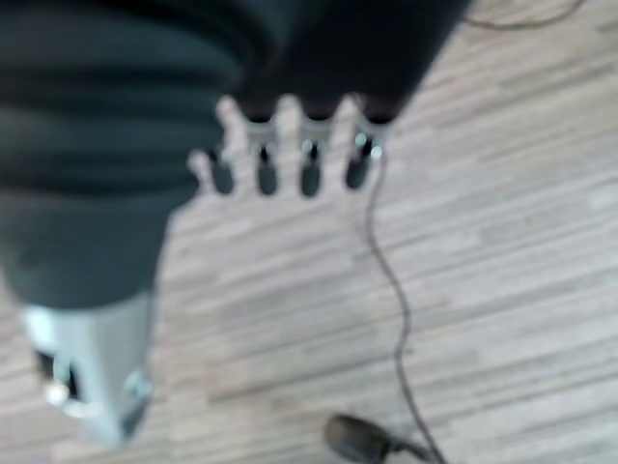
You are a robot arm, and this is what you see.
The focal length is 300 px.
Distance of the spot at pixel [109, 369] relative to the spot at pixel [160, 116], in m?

0.135 metres

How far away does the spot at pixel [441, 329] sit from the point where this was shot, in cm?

68.2 centimetres

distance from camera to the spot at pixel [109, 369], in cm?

16.2 centimetres

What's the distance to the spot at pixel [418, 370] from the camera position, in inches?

26.6 inches

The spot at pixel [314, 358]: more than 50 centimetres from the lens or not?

Yes

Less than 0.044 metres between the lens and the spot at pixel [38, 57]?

No

